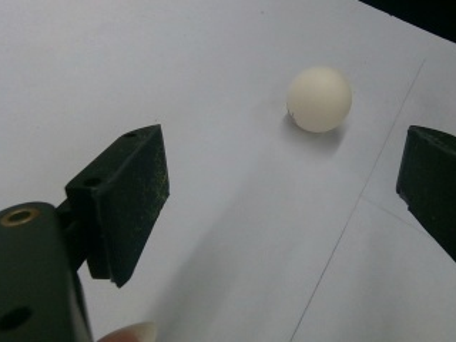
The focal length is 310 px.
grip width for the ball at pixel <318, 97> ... 3.8 centimeters
